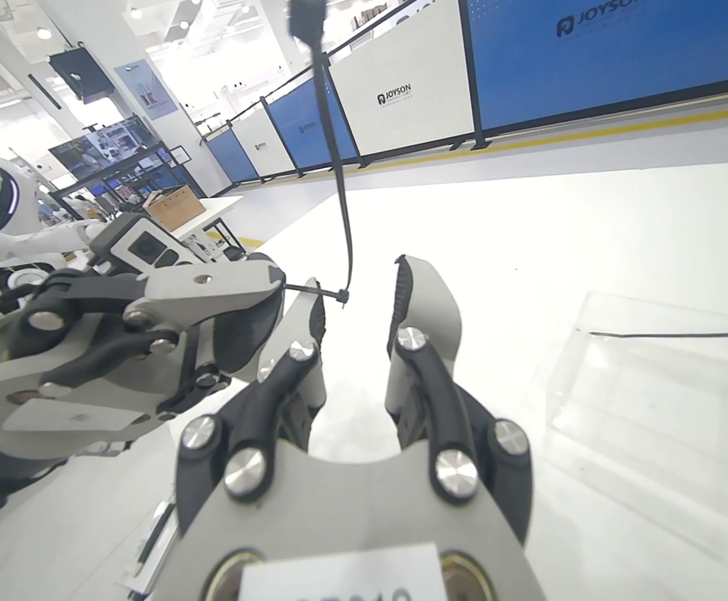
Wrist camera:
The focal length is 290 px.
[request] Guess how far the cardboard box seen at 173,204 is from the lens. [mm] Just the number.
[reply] 1392
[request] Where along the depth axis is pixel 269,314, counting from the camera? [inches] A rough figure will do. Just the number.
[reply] 4
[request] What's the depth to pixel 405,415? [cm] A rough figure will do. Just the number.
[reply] 8
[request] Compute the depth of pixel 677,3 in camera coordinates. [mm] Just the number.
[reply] 1159
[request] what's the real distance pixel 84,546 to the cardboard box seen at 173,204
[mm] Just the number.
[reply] 1510
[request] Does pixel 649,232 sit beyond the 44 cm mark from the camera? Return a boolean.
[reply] false
